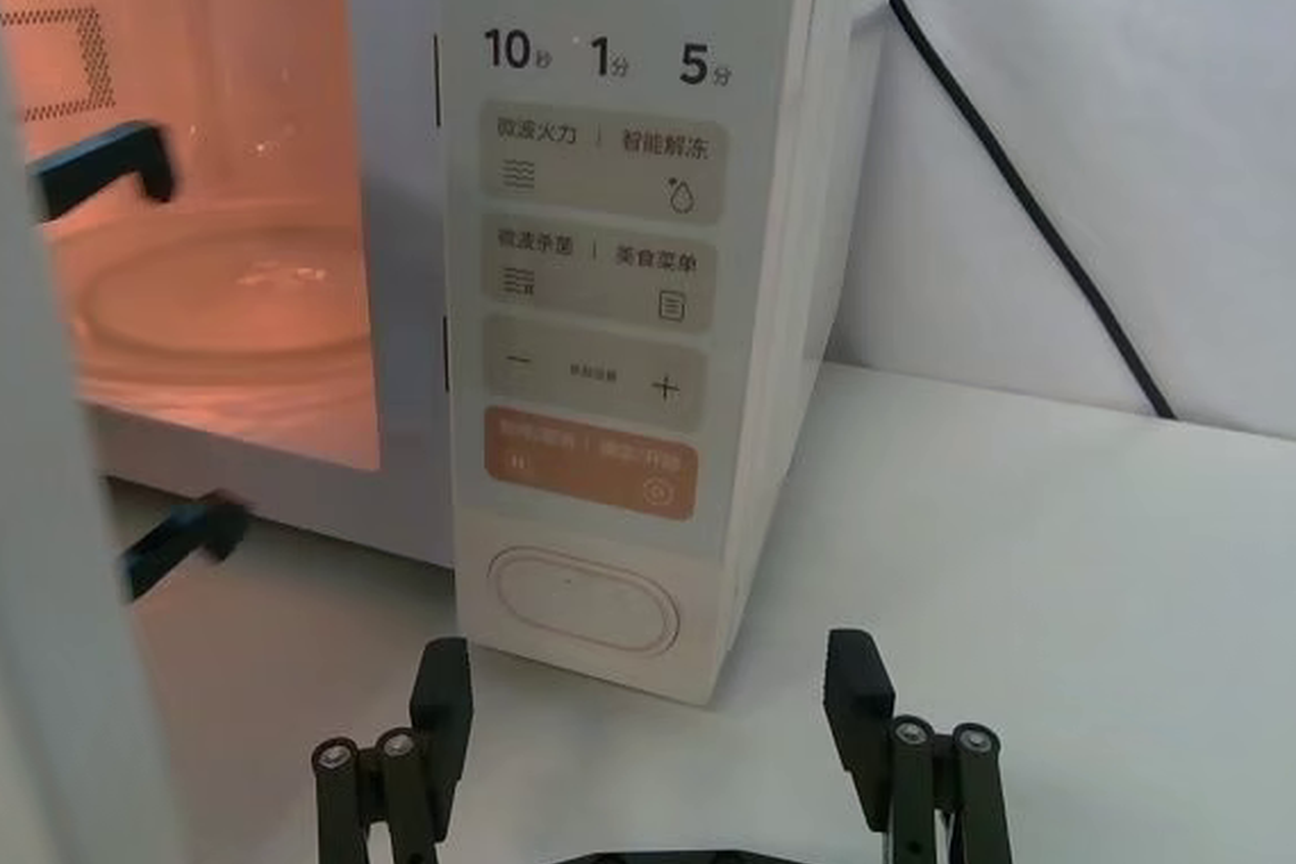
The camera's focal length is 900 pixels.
From one end to the other, the button seen at (610, 608) is roughly 6 cm.
